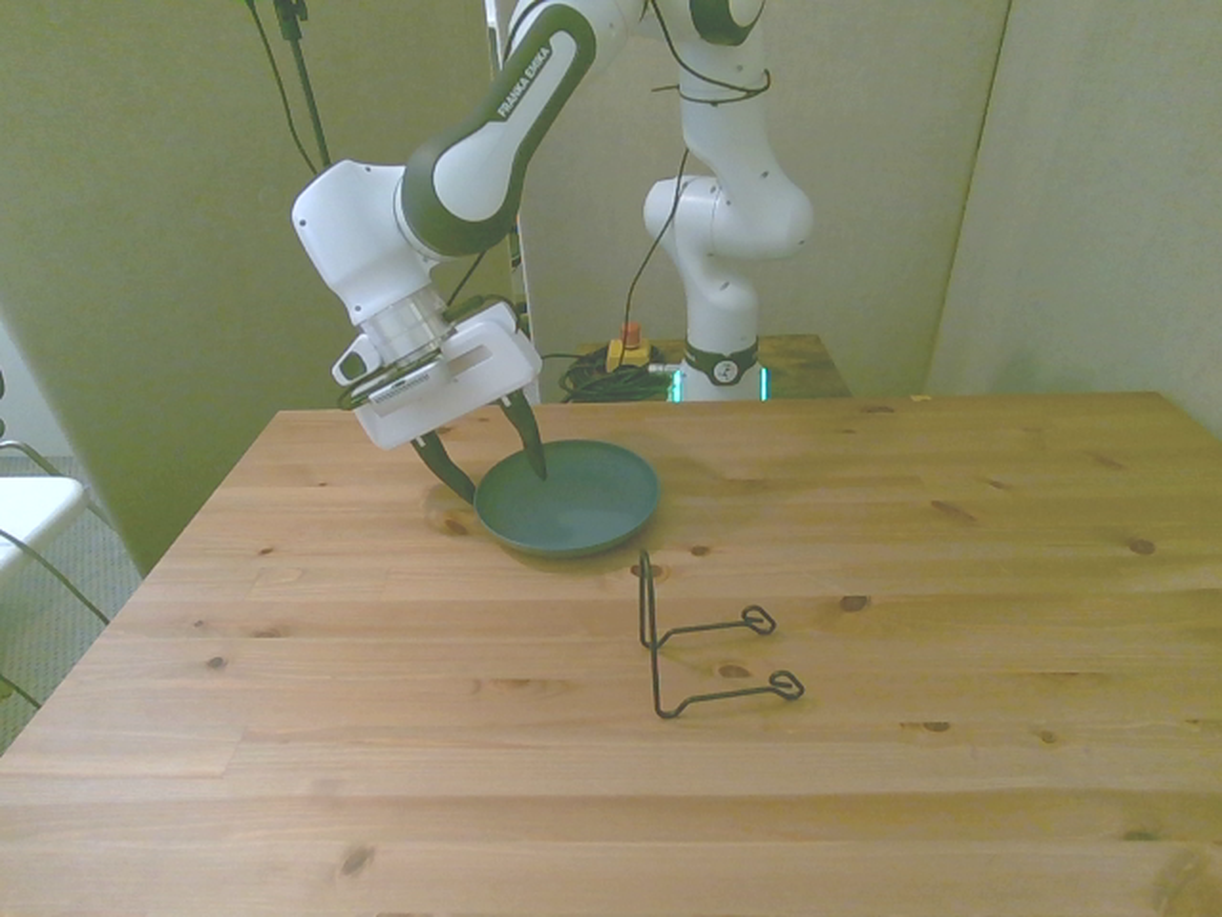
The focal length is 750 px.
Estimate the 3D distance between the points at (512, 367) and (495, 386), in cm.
2.8
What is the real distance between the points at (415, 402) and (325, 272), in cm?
14.8
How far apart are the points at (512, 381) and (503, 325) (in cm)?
5.4
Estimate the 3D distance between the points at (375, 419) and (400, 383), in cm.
5.1
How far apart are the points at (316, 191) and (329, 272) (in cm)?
6.9
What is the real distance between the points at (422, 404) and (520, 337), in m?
0.122
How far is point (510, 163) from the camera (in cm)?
64.2
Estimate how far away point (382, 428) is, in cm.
77.7
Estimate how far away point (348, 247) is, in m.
0.670
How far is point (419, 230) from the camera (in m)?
0.633
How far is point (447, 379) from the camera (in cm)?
73.9
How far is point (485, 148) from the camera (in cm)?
62.9
